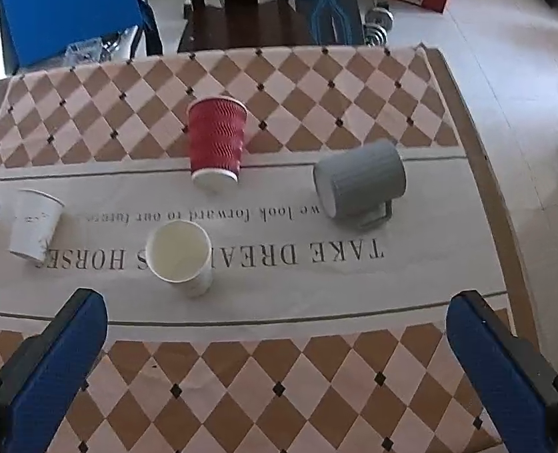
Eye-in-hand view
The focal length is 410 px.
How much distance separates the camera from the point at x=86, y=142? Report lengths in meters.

0.614 m.

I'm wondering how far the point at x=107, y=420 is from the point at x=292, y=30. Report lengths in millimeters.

1219 mm.

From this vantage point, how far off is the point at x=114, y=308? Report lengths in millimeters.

501 mm.

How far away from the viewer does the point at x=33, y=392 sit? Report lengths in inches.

2.9 in.

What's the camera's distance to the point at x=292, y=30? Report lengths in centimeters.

123.8 cm.

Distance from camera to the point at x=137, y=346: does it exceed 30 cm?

Yes.

